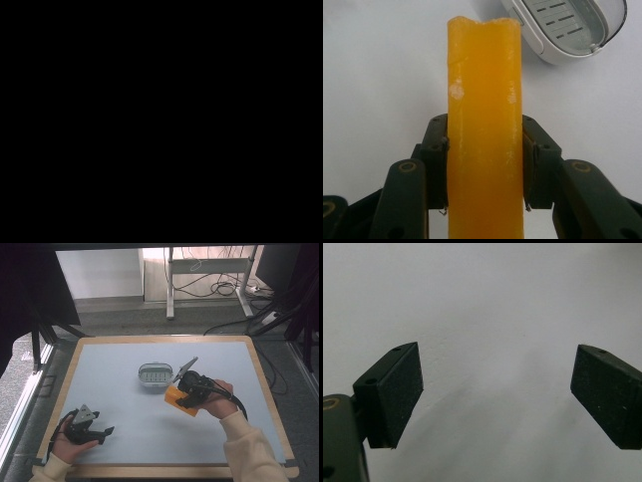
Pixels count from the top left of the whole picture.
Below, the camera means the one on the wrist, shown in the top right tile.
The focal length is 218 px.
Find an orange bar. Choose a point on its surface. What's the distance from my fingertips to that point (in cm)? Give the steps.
Where the fingertips would meet: pixel (479, 131), depth: about 11.2 cm
Orange bar: pixel (485, 129), depth: about 8.2 cm
Forward = object depth - fingertip depth = 8.2 - 11.2 = -3.0 cm
Right of the fingertips: about 0.0 cm
Down from the fingertips: about -0.3 cm
Total distance = sqrt(forward^2 + right^2 + down^2) = sqrt((-3.0)^2 + 0.0^2 + (-0.3)^2) = 3.0 cm
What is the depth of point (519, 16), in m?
0.217
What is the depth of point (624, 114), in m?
0.240
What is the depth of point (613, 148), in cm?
23.2
